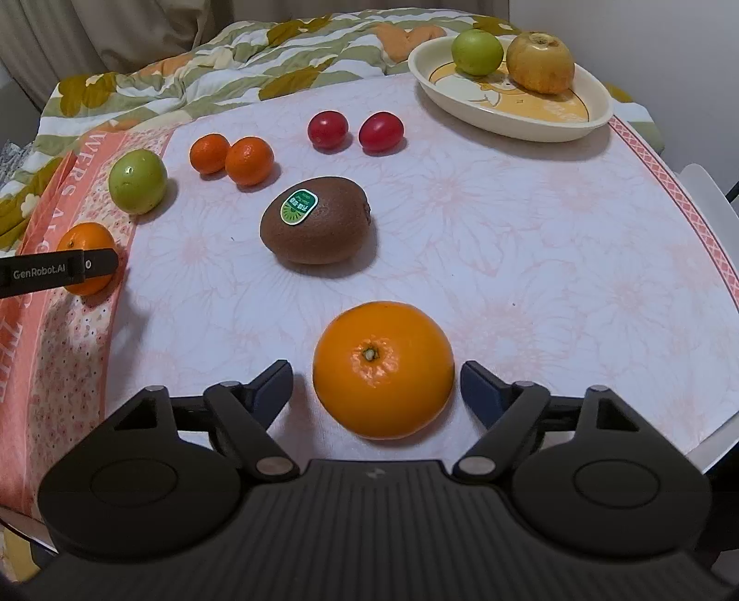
Looking at this photo, which side of the green apple at pixel (137,180) holds the larger orange at pixel (383,362), left or right? right
To avoid crossing, the arm entering from the image's left edge should take which object, the green apple at pixel (137,180) or the kiwi at pixel (317,222)? the green apple
In pixel coordinates where y counts downward from the top row, which of the kiwi at pixel (317,222) or the larger orange at pixel (383,362) has the smaller y value? the kiwi
